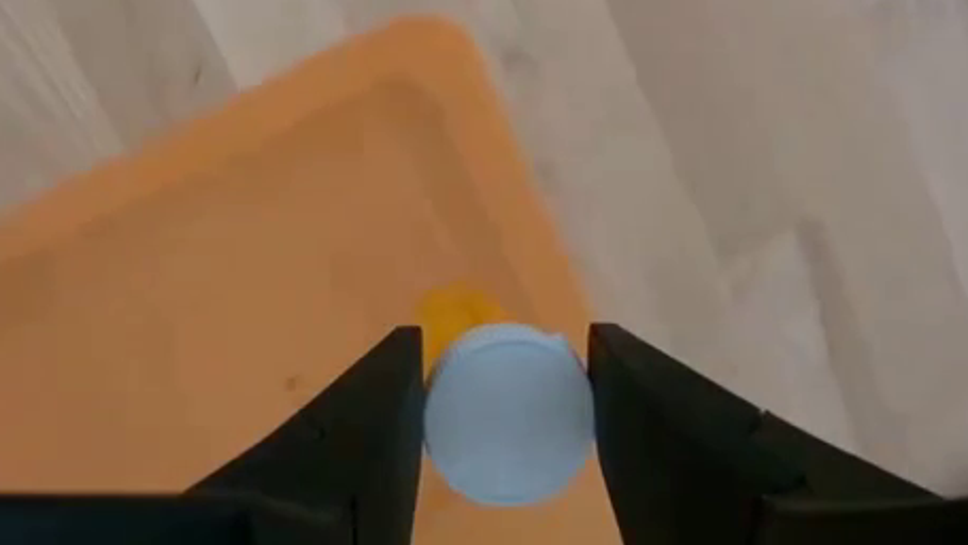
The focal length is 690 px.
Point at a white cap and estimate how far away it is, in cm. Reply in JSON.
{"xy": [509, 397], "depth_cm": 9.9}
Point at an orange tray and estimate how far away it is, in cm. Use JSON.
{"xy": [88, 345], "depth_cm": 26.1}
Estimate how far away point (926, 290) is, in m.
0.29
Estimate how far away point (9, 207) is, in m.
0.25
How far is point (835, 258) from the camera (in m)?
0.28
